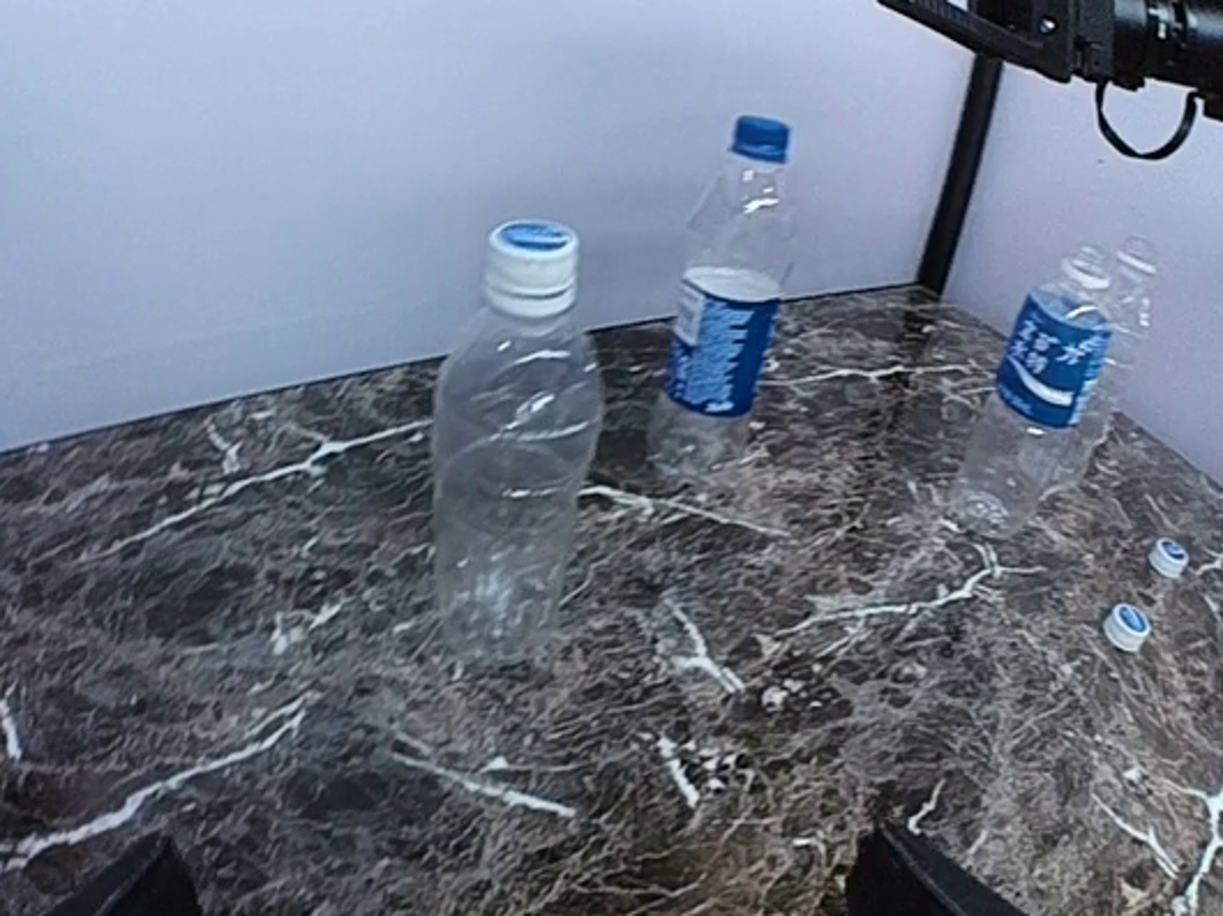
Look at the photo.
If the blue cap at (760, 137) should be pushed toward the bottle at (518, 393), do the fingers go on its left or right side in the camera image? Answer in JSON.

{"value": "right"}

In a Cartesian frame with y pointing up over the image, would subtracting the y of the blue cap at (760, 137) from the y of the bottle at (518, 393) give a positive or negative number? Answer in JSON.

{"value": "negative"}

